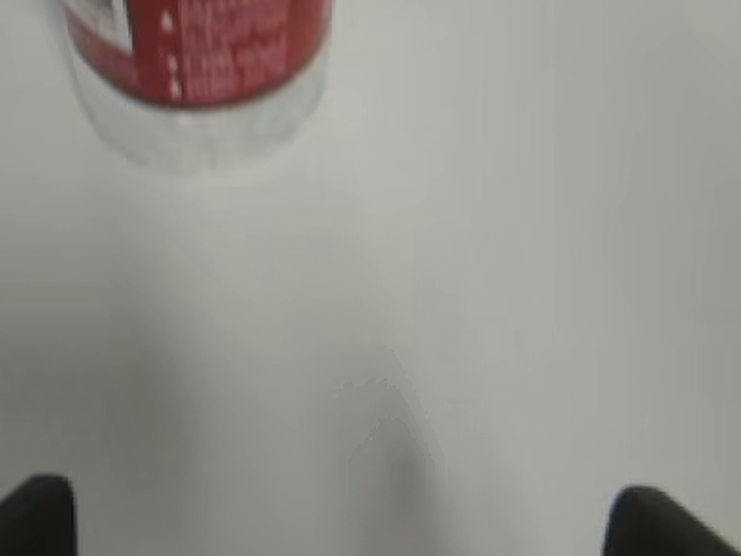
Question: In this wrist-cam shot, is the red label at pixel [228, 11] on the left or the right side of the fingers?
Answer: Left.

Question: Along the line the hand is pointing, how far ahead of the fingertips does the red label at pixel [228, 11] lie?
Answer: 8.1 cm.

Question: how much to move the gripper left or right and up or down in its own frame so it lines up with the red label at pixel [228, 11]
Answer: 2.3 cm to the left and 5.9 cm up.

